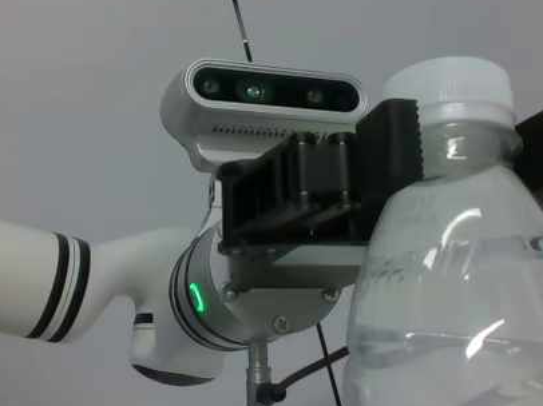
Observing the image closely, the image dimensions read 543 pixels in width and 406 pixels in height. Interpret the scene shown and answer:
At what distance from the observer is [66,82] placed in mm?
709

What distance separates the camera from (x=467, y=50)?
0.73m

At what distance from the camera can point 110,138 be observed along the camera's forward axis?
721mm

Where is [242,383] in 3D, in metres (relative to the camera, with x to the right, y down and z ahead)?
(-0.027, 0.170, 0.768)

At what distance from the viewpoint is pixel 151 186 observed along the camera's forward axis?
73.1cm

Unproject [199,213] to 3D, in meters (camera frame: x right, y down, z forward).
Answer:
(-0.065, 0.009, 0.740)

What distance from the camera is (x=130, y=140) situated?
72.3 centimetres

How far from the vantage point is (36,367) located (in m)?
0.74

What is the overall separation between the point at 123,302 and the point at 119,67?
0.21 meters

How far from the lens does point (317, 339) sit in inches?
30.96

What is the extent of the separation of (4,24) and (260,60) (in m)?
0.22

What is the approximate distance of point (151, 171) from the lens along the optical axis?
28.70 inches

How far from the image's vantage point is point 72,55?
708 millimetres

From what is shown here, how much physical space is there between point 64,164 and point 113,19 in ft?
0.44

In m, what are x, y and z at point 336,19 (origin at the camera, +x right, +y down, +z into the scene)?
(0.059, -0.167, 0.727)

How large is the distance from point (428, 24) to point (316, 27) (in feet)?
0.34

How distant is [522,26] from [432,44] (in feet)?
0.28

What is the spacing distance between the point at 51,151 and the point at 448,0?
38.0cm
